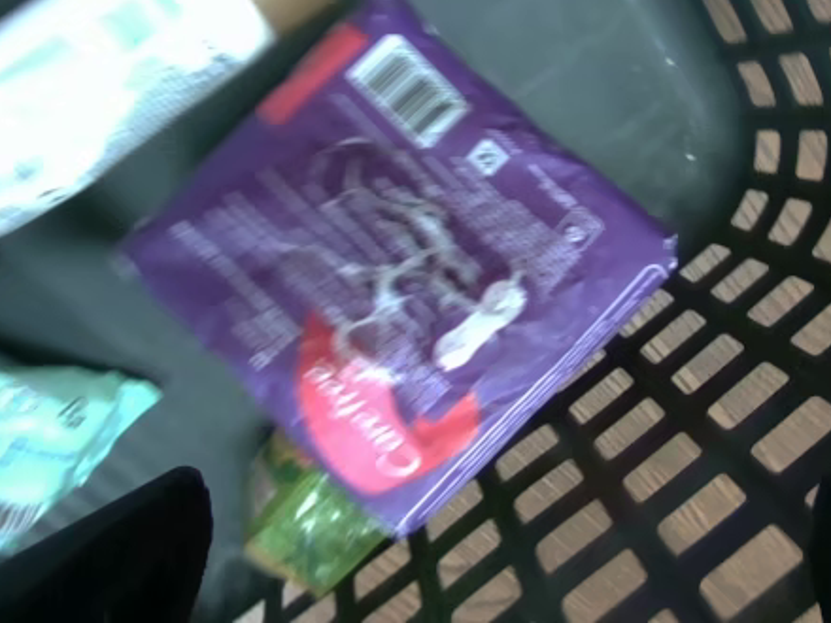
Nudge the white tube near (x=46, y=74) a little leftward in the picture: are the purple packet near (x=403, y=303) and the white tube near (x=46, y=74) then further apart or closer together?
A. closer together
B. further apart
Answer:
B
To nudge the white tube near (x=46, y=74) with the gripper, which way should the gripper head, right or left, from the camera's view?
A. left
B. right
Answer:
A
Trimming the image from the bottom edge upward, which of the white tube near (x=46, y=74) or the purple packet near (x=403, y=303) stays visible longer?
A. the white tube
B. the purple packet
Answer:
A
